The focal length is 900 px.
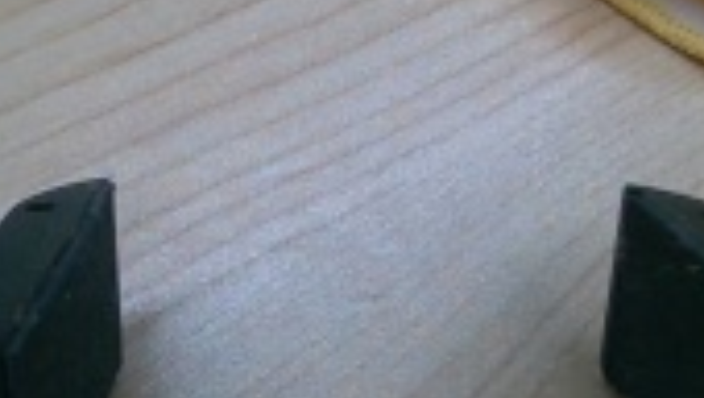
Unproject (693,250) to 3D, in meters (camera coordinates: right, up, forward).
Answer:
(0.029, -0.004, 0.080)

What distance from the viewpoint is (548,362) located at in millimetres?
110

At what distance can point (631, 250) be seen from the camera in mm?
91

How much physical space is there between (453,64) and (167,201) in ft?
0.150

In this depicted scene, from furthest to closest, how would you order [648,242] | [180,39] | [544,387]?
[180,39] > [544,387] > [648,242]

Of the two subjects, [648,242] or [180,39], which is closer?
[648,242]

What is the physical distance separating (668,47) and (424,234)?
4.9cm

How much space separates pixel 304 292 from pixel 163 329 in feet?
0.059

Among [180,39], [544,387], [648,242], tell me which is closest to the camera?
[648,242]

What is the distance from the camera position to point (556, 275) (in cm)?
11.6

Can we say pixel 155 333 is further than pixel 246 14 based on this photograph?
No

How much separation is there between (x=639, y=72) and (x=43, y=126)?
8.5 cm

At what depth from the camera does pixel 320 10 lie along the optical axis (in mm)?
135

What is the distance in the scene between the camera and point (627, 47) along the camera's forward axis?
135mm

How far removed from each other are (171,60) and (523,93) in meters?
0.050

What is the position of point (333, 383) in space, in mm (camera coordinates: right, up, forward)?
(-2, -22, 106)

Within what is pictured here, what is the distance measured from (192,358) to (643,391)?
1.97 inches

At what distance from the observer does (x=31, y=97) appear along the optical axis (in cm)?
12.3

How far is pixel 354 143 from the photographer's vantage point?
12.3 cm

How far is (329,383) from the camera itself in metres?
0.106

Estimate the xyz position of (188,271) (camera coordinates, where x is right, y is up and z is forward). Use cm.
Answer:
(-2.1, -0.9, 11.2)

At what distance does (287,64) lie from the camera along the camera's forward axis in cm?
12.9
